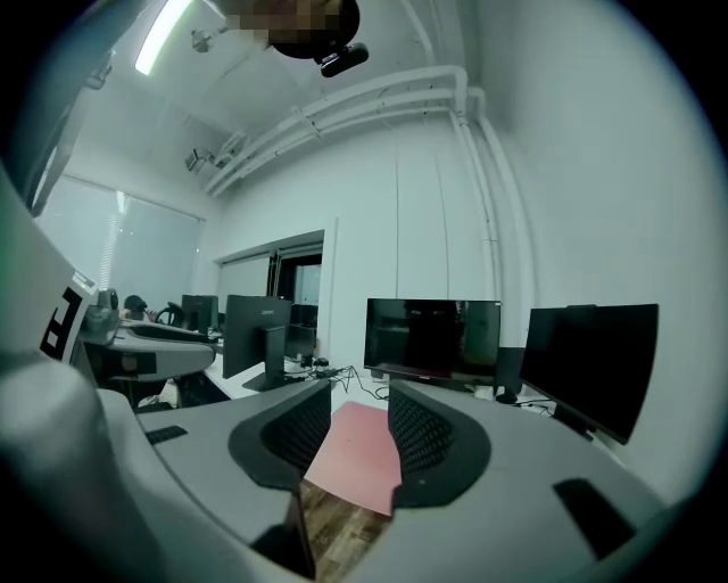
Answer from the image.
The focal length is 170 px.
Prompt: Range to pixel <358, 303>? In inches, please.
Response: About 45 in.

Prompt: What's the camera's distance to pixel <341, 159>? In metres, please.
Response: About 1.36 m.

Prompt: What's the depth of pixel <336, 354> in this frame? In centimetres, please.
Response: About 118 cm.

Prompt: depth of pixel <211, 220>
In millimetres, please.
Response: About 2133 mm.

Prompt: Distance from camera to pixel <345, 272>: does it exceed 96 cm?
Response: Yep.

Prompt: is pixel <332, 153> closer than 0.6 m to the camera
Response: Nope.

